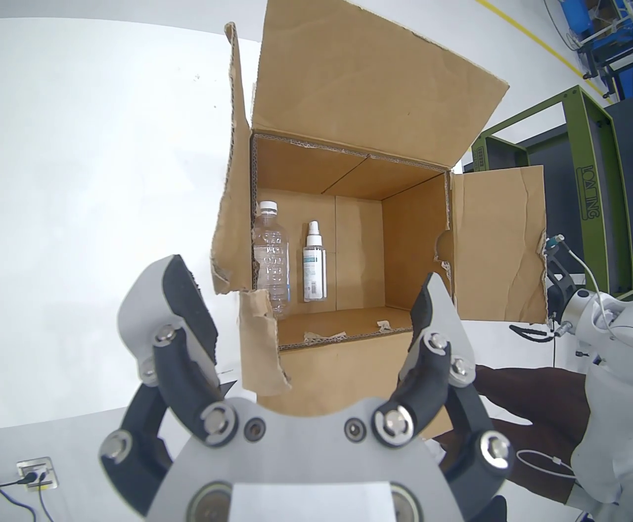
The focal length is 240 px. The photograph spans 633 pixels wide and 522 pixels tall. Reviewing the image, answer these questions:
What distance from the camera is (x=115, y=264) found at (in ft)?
1.069

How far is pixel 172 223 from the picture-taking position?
35.6 cm

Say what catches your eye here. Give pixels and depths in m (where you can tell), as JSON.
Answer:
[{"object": "clear water bottle", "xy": [270, 252]}, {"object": "white spray bottle", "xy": [314, 264], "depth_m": 0.402}]

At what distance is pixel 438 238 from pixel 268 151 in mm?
289

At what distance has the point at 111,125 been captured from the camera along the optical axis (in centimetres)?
32.7

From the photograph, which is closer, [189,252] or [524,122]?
[189,252]

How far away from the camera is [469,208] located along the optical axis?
0.355 metres

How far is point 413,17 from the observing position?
1477mm

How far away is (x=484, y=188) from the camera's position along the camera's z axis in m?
0.344

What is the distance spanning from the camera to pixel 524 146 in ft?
3.398

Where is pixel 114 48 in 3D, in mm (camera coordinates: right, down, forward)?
(-299, -333, 327)

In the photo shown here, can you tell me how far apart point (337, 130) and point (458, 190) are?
0.220 meters

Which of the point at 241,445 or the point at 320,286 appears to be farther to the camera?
the point at 320,286

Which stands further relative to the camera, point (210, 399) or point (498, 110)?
point (498, 110)

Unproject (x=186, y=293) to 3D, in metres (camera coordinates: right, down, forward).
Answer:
(-0.050, 0.012, 0.096)

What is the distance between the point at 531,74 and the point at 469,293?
3274 mm

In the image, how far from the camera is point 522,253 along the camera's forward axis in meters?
0.335

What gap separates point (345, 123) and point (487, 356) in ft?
6.406
